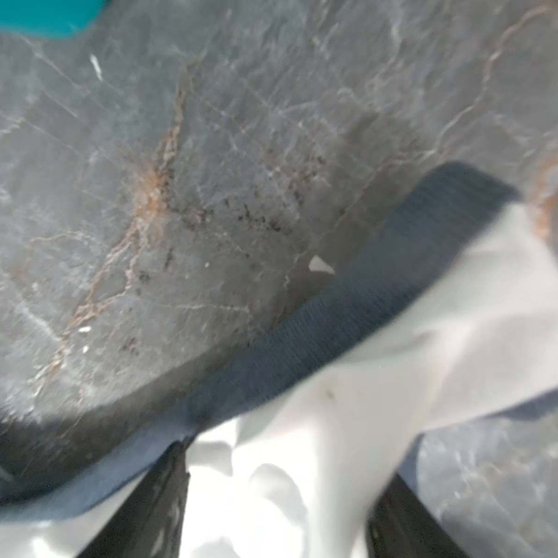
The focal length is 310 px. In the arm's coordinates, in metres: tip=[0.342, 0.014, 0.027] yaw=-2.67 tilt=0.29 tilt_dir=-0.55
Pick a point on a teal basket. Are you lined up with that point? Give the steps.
Teal basket: at (61, 24)
Spot straight below the gripper: (279, 420)
Gap right in the picture ≈ -0.056 m
Gap up in the picture ≈ 0.113 m
Picture right, in the arm's axes = (cos(yaw), sin(yaw)) = (cos(-2.67), sin(-2.67)) = (-0.891, -0.454)
Picture up, in the arm's axes = (-sin(yaw), cos(yaw)) = (0.454, -0.891)
Move = gap right × picture right + gap up × picture up = -0.056 × (-0.891, -0.454) + 0.113 × (0.454, -0.891) = (0.101, -0.075) m
New position = tip + move = (0.342, 0.014) + (0.101, -0.075) = (0.443, -0.061) m
Distance to move = √(0.101² + (-0.075)²) = 0.126 m
Lined up (within 0.02 m)? 0.126 ≥ 0.02, so no
